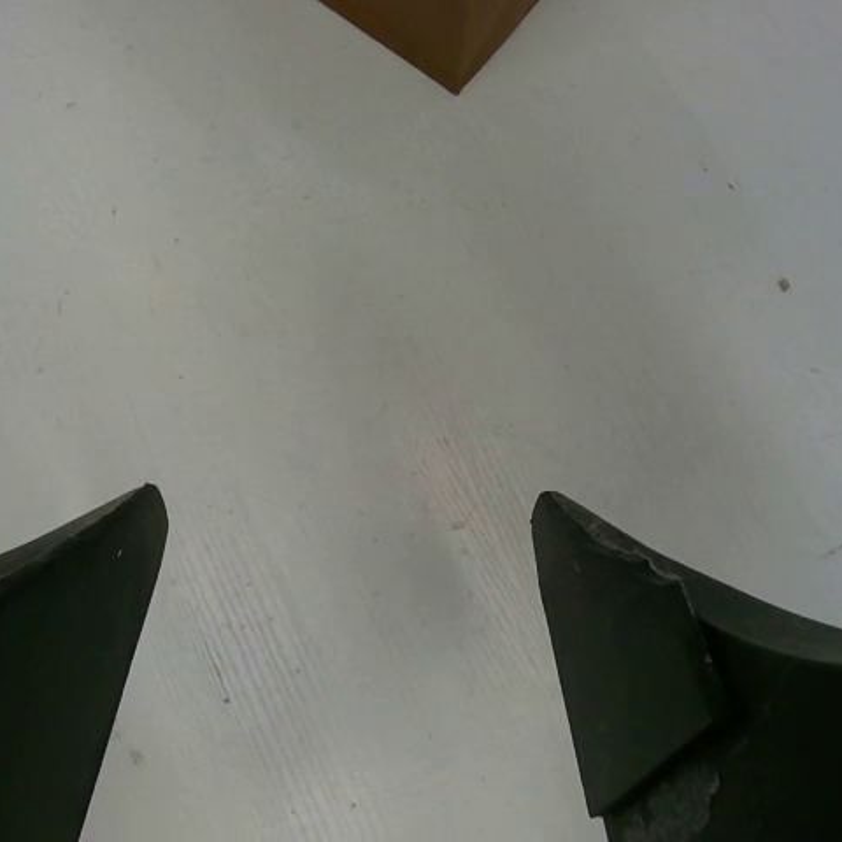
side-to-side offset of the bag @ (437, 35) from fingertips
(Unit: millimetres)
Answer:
34 millimetres to the right
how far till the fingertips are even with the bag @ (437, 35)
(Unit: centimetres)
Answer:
about 27.2 centimetres
